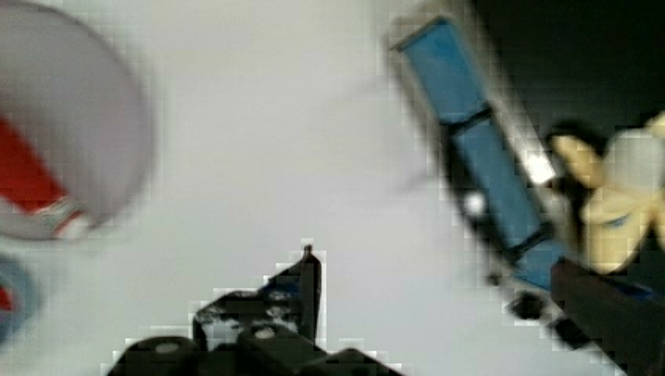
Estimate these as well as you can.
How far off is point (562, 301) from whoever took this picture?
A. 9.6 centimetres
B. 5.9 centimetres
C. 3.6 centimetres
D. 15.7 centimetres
D
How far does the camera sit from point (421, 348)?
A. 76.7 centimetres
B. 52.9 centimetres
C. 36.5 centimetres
B
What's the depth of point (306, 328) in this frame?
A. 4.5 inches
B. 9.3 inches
A
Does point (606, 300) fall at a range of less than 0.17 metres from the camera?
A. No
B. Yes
B
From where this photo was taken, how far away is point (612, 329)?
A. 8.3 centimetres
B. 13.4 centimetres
B
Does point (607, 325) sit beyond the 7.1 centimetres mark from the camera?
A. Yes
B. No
A
